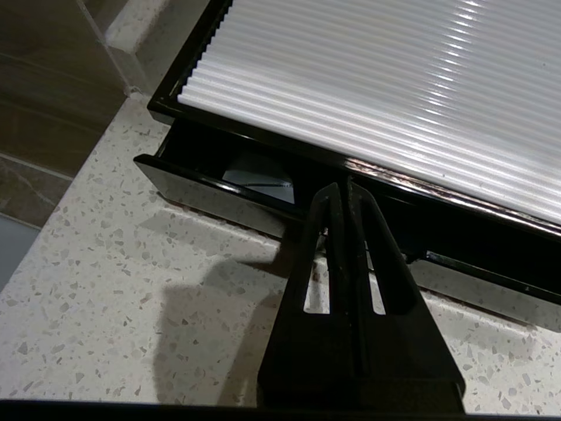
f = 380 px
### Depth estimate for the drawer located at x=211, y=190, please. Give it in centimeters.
~15.9 cm

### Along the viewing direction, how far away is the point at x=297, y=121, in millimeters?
~158 mm

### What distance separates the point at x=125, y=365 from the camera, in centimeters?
~18.6 cm

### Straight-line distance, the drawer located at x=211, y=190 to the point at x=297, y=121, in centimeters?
~4.5 cm

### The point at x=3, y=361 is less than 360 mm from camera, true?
yes

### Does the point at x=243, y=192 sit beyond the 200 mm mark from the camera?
no

